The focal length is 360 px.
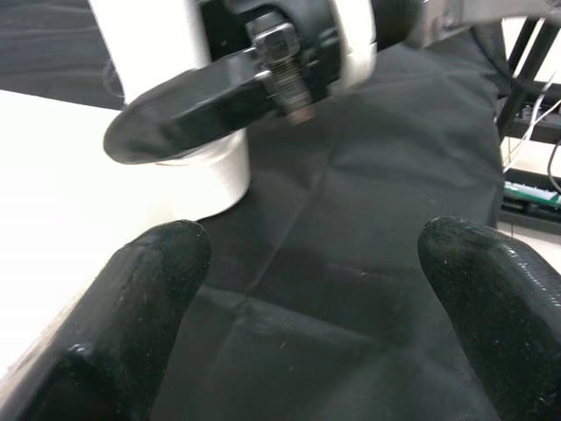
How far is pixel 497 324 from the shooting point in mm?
68

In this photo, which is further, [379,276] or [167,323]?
[379,276]

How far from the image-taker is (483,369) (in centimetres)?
7.5

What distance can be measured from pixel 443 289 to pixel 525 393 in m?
0.031

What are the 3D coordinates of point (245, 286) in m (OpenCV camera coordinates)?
(-0.016, 0.033, 0.155)

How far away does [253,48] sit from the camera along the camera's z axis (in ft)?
0.372

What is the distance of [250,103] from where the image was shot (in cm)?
11.3

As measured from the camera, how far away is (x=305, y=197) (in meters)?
0.190

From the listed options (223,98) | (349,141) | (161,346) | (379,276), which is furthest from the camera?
(349,141)

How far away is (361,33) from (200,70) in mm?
54

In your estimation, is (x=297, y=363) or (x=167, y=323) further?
(x=297, y=363)

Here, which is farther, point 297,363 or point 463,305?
point 297,363

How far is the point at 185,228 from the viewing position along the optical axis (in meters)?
0.092

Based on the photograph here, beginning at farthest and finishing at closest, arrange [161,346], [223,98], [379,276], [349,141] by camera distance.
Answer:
[349,141] → [379,276] → [223,98] → [161,346]

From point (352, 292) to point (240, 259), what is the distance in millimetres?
53

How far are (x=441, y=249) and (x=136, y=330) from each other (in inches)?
2.79

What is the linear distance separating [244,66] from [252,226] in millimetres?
87

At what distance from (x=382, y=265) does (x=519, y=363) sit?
0.310 feet

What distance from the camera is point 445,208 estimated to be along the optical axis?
0.180m

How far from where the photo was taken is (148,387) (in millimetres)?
66

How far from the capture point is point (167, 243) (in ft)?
0.262

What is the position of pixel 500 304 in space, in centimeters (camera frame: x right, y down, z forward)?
(4.1, 1.8, 6.7)

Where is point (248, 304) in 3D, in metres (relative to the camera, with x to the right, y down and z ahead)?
(-0.014, 0.039, 0.149)
